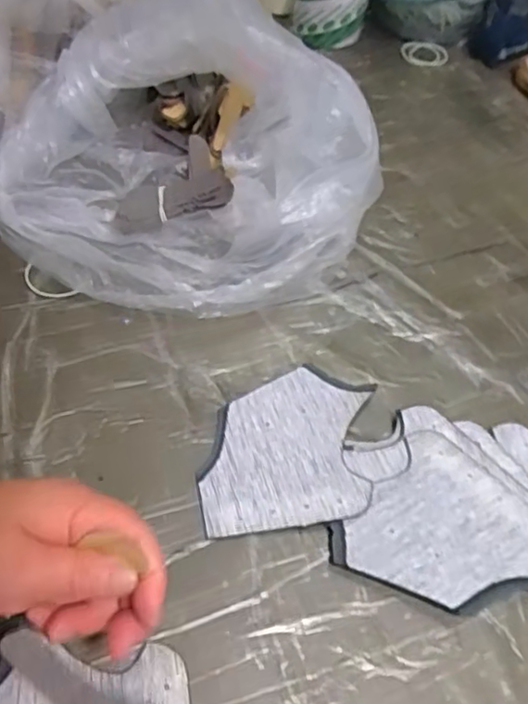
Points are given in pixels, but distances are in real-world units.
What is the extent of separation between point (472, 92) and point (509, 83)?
39 millimetres

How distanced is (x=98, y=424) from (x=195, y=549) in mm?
105

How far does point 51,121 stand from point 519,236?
0.415m

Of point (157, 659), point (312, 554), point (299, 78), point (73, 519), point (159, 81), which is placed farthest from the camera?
point (159, 81)

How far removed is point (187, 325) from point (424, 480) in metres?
0.197

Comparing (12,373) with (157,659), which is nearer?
(157,659)

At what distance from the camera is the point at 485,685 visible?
0.385 meters

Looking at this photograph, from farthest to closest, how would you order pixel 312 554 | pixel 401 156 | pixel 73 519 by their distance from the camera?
pixel 401 156 > pixel 312 554 > pixel 73 519

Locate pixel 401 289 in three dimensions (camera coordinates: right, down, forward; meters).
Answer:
(0.109, -0.053, 0.522)

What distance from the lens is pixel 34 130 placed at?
0.494 metres

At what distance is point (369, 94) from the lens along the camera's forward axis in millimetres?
653

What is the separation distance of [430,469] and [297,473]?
0.284 ft

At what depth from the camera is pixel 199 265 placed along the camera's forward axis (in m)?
0.503

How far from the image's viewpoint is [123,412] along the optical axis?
1.420ft

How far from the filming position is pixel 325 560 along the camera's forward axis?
40.6 cm

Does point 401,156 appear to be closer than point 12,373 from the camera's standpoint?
No

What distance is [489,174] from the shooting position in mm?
614

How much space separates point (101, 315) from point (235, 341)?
10.5 centimetres

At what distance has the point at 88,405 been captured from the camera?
43.1 cm

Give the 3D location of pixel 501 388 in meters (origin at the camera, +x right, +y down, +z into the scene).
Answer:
(0.170, 0.024, 0.487)

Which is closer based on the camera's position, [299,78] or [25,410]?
[25,410]

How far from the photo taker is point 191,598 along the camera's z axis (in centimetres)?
38.0

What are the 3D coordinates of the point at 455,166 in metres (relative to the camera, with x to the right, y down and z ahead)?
(0.182, -0.181, 0.618)
